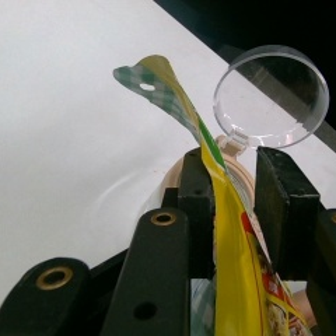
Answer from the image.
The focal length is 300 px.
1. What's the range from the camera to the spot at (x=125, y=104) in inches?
13.8
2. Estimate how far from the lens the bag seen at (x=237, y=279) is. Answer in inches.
3.1
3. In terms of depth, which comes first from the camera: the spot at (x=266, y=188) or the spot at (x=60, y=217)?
spot at (x=266, y=188)
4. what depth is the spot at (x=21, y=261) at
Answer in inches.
9.9
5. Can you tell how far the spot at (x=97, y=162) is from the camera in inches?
12.2
